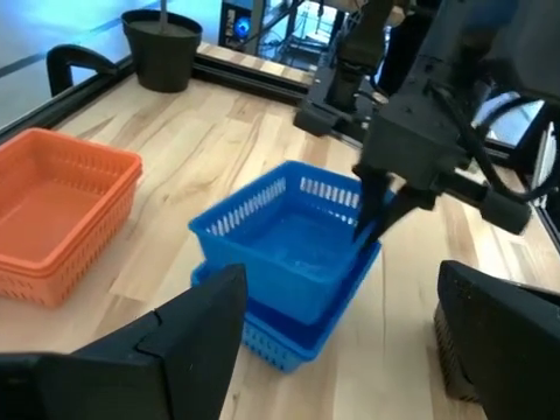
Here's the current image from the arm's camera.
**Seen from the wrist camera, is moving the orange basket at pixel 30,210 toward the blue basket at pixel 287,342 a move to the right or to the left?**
right

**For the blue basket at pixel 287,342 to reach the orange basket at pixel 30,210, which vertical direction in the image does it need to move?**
up

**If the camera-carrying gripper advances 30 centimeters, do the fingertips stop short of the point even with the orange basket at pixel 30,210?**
no

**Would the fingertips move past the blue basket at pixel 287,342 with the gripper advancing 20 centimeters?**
yes

